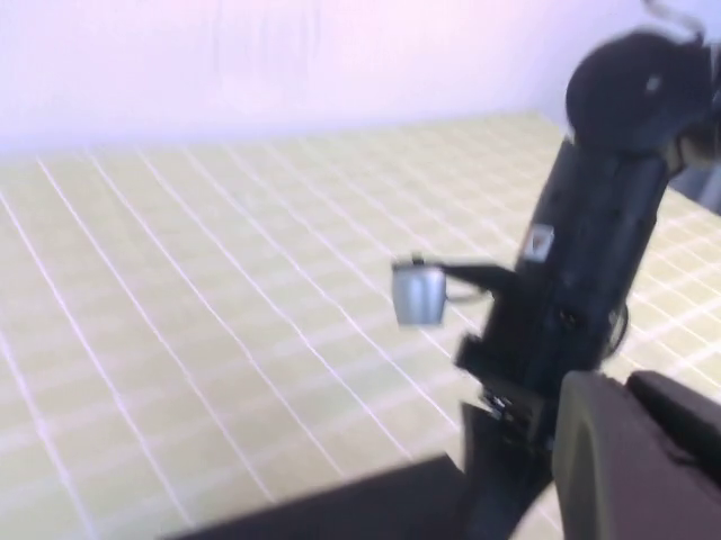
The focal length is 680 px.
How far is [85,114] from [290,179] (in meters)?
0.222

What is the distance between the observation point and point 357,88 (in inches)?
34.58

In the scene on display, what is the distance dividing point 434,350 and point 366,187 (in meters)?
0.280

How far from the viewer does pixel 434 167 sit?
0.846 meters

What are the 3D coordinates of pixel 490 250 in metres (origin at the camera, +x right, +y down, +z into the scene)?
(0.138, -0.030, 0.703)

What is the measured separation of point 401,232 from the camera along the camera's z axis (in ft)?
2.314

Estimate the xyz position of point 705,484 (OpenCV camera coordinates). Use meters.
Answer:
(0.041, 0.024, 0.080)

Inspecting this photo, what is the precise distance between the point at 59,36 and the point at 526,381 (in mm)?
571

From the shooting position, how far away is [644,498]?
75 mm

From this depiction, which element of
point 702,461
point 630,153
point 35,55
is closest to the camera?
point 702,461

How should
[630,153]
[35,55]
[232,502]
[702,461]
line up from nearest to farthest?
[702,461] < [630,153] < [232,502] < [35,55]

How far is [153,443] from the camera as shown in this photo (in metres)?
0.451

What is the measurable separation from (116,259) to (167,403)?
0.184m

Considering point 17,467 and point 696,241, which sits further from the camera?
point 696,241

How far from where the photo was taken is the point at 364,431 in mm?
478

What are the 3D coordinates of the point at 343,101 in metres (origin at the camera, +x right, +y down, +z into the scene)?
(-0.017, -0.229, 0.879)

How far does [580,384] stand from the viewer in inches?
4.18

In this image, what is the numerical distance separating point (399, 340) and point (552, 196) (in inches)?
10.48

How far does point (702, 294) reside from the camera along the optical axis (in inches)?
26.38

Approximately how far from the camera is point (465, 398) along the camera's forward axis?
515 millimetres

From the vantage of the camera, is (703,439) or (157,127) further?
(157,127)

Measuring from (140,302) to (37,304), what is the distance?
0.077 m

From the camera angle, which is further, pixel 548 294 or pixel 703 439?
pixel 548 294
